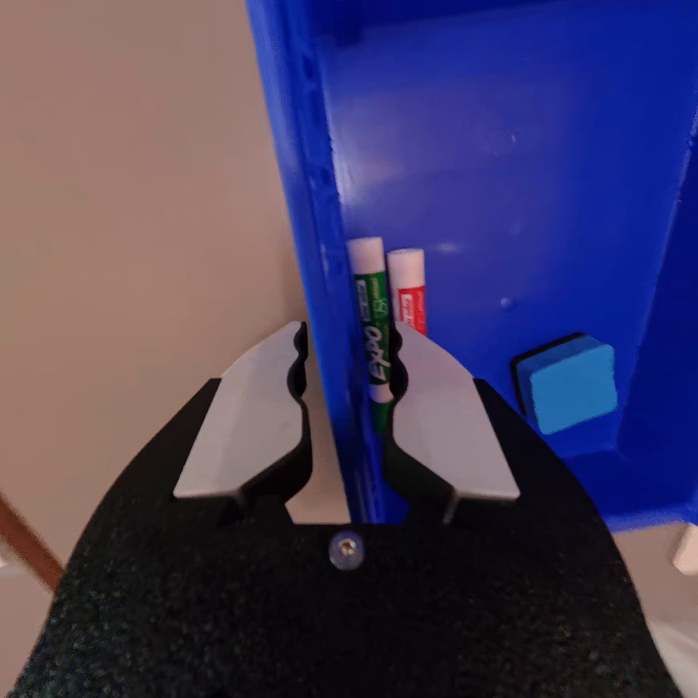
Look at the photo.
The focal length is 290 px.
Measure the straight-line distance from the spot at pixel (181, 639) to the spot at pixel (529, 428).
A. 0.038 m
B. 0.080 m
B

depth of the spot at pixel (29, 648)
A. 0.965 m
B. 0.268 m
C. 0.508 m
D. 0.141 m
B

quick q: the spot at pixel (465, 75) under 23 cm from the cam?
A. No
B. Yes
B

